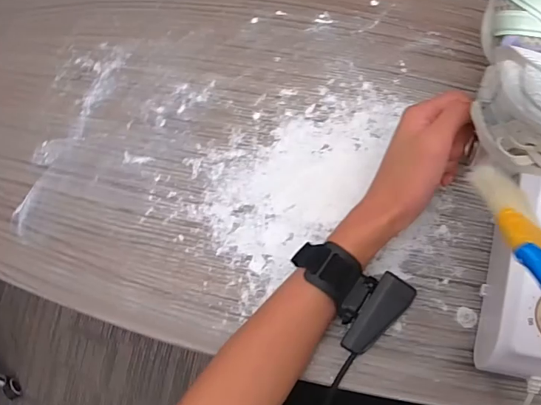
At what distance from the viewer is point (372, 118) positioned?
454 mm

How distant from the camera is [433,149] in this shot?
12.81 inches

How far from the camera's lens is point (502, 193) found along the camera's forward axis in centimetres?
20.7

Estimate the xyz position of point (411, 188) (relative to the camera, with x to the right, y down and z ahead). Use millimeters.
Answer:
(106, -11, 332)

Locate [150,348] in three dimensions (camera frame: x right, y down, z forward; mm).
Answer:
(-339, 381, 1154)

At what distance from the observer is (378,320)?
332mm

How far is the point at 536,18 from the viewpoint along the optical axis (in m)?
0.294

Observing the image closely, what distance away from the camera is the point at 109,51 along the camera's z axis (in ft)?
1.811

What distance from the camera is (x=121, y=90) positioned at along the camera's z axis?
518mm

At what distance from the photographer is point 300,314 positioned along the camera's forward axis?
1.074 feet

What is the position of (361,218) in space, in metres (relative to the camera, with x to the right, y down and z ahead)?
(0.070, 0.012, 0.345)

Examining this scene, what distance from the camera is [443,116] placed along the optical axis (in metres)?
0.332
